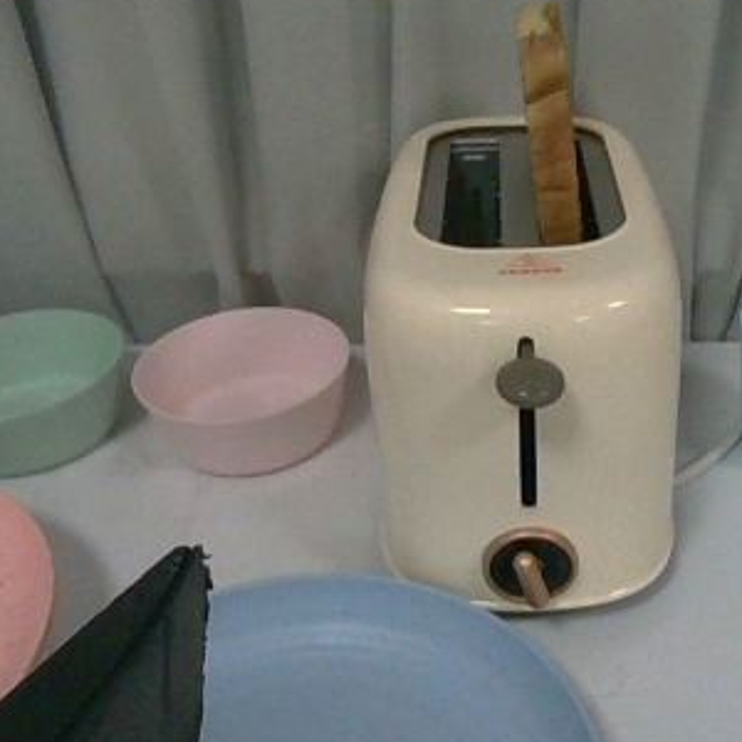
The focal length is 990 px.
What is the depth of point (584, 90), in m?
0.509
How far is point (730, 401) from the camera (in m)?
0.567
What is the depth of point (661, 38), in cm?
48.5
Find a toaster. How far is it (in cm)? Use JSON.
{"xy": [525, 357], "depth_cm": 34.7}
